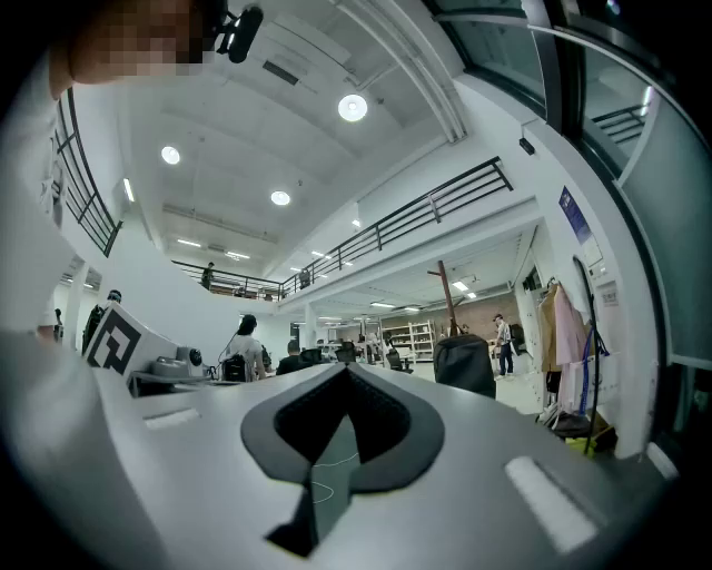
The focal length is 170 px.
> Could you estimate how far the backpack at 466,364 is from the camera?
2.3 feet
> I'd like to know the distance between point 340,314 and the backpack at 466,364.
18.2 feet
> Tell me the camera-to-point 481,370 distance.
2.1 feet
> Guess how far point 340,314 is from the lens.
20.0 feet
